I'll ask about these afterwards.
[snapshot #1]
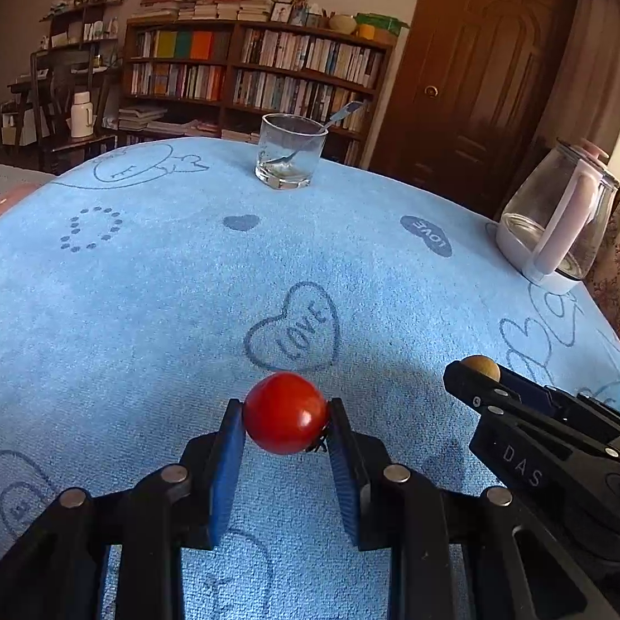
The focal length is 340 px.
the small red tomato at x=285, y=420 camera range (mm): 105
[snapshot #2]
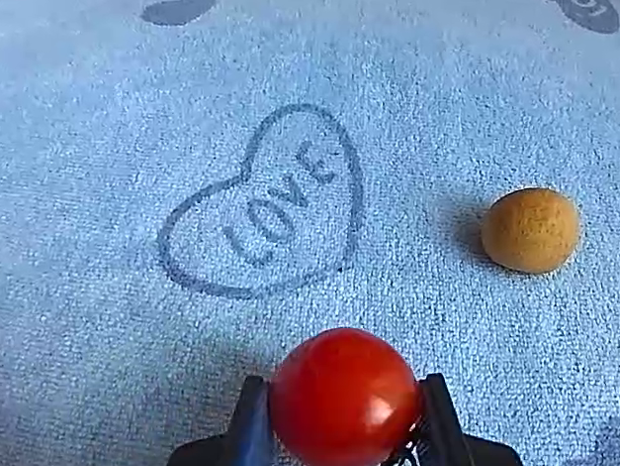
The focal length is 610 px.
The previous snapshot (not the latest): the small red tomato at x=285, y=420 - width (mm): 28
